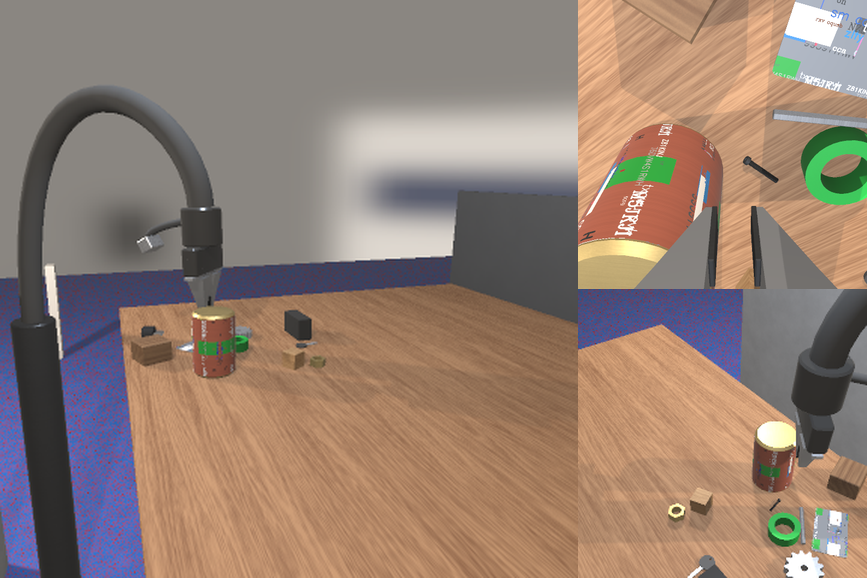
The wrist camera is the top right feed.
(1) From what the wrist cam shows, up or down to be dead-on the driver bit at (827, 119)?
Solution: up
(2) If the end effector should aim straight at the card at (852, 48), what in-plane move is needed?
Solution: right 6.9 centimetres and up 5.4 centimetres
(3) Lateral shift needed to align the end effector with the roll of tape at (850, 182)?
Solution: right 8.3 centimetres
